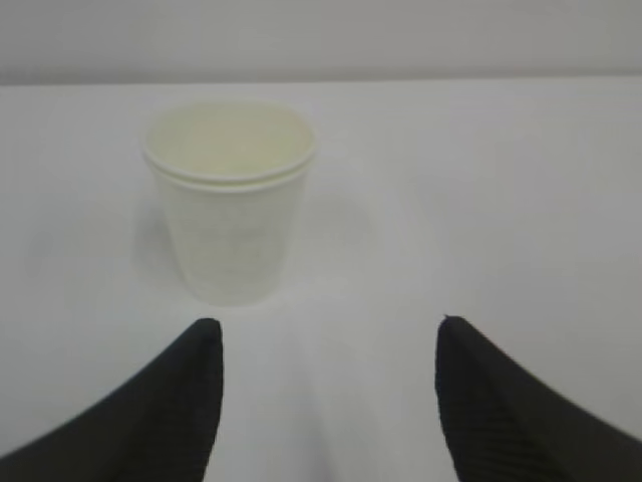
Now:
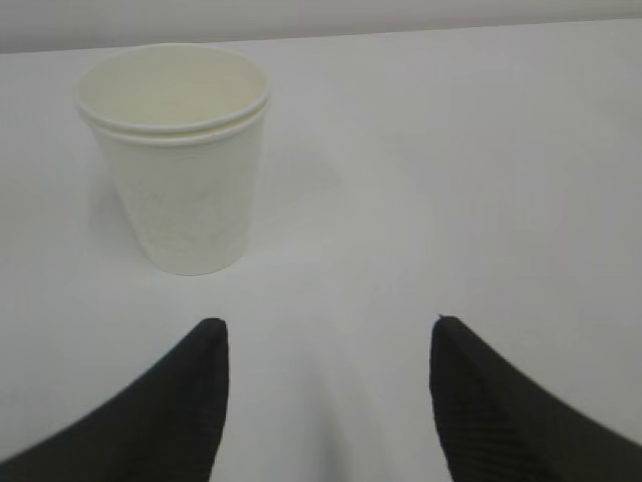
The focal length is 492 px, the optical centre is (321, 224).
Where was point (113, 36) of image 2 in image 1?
[164, 72]
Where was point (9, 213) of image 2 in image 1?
[62, 237]
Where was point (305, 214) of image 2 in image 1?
[335, 256]
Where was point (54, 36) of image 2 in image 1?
[110, 68]
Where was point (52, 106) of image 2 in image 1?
[105, 137]
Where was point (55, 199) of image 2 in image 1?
[105, 226]
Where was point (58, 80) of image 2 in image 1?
[112, 112]
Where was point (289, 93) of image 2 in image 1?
[325, 137]
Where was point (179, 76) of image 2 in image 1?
[231, 125]
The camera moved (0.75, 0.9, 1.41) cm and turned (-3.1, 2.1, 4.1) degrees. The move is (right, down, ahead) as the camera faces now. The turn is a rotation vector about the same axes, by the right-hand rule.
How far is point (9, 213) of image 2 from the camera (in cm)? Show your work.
Match in image 1: (62, 237)
Lens distortion: small
Corrected for the turn = (62, 237) rotated by (3.1, -2.1, -4.1) degrees = (39, 230)
Disparity in x = 39 − 9 = 30 px
Pixels from centre = 39 − 321 = -282 px
Depth = (focal length × move right − pixels from centre × move ahead) / disparity = (492 × 0.75 − (-282) × 1.41) / 30 = (369 − (-397.62)) / 30 = 766.62 / 30 = 25.6 cm
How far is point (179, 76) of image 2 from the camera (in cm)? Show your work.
Match in image 1: (231, 125)
Lens distortion: small
Corrected for the turn = (231, 125) rotated by (3.1, -2.1, -4.1) degrees = (203, 104)
Disparity in y = 104 − 76 = 28 px
Pixels from centre = 104 − 224 = -120 px
Depth = (focal length × move down − pixels from centre × move ahead) / disparity = (492 × 0.9 − (-120) × 1.41) / 28 = (442.8 − (-169.2)) / 28 = 612 / 28 = 21.9 cm
